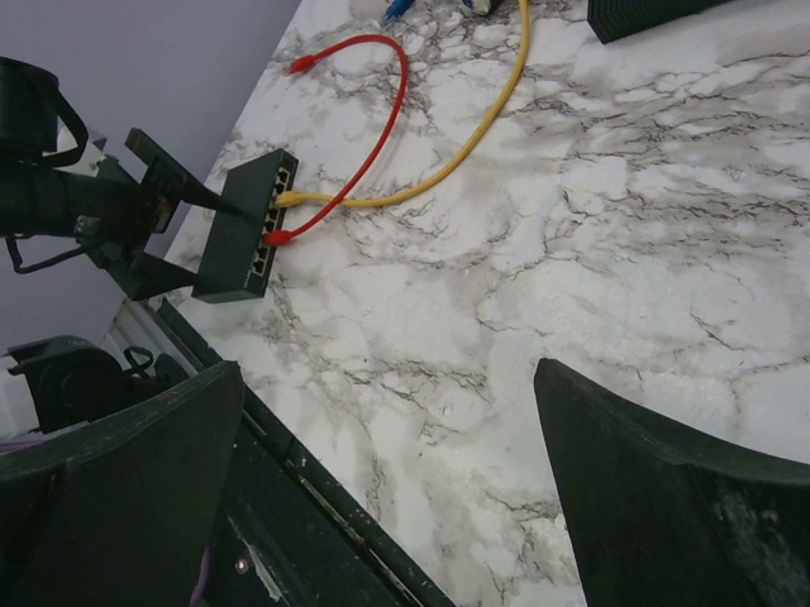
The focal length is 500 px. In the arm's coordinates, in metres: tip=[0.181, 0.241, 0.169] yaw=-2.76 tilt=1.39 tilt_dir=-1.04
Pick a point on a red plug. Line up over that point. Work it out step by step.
Red plug: at (276, 238)
Going straight down, the gripper lands at: (579, 449)
Offset right in the picture ≈ -0.250 m
Offset up in the picture ≈ 0.225 m
Picture right, in the arm's axes = (cos(yaw), sin(yaw)) = (cos(-2.76), sin(-2.76)) = (-0.928, -0.372)
Picture up, in the arm's axes = (-sin(yaw), cos(yaw)) = (0.372, -0.928)
Move = offset right * picture right + offset up * picture up = -0.250 * (-0.928, -0.372) + 0.225 * (0.372, -0.928) = (0.316, -0.116) m
Target = tip + move = (0.181, 0.241) + (0.316, -0.116) = (0.497, 0.125) m
Distance to move = sqrt(0.316^2 + (-0.116)^2) = 0.337 m
Lined up to begin with (within 0.02 m)? 0.337 >= 0.02, so no
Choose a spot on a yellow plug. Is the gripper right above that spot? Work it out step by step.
Yellow plug: at (290, 199)
Going straight down, the gripper lands at: (579, 449)
Offset right in the picture ≈ -0.237 m
Offset up in the picture ≈ 0.266 m
Picture right, in the arm's axes = (cos(yaw), sin(yaw)) = (cos(-2.76), sin(-2.76)) = (-0.928, -0.372)
Picture up, in the arm's axes = (-sin(yaw), cos(yaw)) = (0.372, -0.928)
Move = offset right * picture right + offset up * picture up = -0.237 * (-0.928, -0.372) + 0.266 * (0.372, -0.928) = (0.319, -0.159) m
Target = tip + move = (0.181, 0.241) + (0.319, -0.159) = (0.500, 0.082) m
Distance to move = sqrt(0.319^2 + (-0.159)^2) = 0.356 m
Lined up (within 0.02 m)? 0.356 >= 0.02, so no
